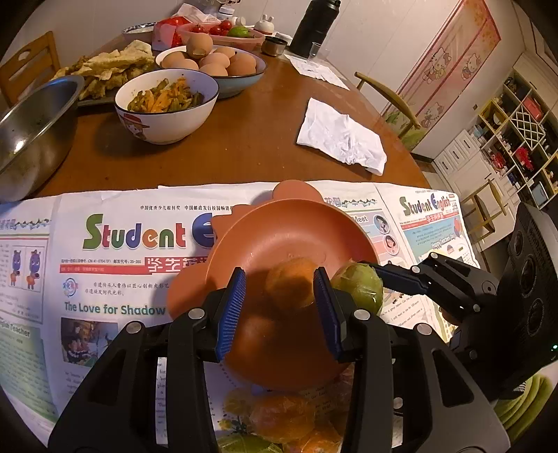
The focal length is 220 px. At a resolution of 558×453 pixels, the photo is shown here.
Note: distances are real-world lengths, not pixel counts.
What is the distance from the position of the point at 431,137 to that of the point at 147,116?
274.0cm

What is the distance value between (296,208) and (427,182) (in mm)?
372

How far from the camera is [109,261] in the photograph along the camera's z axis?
0.405 ft

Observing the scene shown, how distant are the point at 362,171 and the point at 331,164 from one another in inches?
2.22

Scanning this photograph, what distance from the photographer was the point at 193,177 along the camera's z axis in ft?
0.64

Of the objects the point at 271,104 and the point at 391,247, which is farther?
the point at 271,104

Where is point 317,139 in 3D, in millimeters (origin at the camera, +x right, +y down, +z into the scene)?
(56, -120, 291)

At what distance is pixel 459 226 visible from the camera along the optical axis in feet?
1.10

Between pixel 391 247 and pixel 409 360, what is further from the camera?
pixel 391 247

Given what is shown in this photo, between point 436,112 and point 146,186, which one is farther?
point 436,112

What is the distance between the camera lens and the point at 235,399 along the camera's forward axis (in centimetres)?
11.0

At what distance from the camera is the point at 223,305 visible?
0.279 feet

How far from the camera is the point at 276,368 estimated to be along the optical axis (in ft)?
0.39

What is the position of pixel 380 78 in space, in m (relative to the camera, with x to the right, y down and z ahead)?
(0.693, -0.987, 1.102)

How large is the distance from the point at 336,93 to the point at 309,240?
0.44m

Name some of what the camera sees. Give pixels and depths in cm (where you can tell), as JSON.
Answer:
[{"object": "wrapped orange fruit", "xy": [288, 282], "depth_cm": 13.9}, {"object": "wrapped green fruit", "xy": [359, 288], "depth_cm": 13.0}, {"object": "crumpled napkin", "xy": [342, 139], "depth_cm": 31.6}, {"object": "orange bear-eared plate", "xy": [279, 237], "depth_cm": 17.9}, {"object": "steel bowl", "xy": [30, 129]}, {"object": "newspaper", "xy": [114, 279], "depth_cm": 12.0}]

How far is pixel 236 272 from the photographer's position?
0.11 m

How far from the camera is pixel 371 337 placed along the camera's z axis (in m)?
0.06
